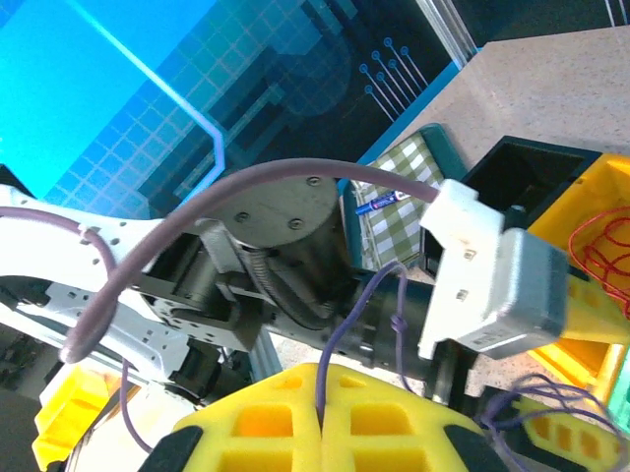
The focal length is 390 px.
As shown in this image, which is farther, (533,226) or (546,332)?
(533,226)

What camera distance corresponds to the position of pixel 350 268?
213 millimetres

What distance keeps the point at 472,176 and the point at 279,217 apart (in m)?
0.338

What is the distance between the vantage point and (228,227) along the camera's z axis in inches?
6.94

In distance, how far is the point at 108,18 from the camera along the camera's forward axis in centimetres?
63.1

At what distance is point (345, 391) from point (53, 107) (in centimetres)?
77.8

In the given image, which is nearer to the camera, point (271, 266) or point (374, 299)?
point (271, 266)

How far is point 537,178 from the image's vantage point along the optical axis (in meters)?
0.446

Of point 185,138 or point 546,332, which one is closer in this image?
point 546,332

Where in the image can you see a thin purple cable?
[345, 324]

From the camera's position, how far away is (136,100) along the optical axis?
0.687m

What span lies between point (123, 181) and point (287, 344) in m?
0.441

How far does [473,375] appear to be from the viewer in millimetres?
380

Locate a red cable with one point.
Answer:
[600,241]

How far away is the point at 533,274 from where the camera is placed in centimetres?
13.7

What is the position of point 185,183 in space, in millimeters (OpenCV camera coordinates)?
(-261, -113, 767)

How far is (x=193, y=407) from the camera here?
21.47 inches

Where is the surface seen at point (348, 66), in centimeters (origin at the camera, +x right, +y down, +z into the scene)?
(6.7, -35.6, 78.7)

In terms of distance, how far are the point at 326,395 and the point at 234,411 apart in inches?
0.67
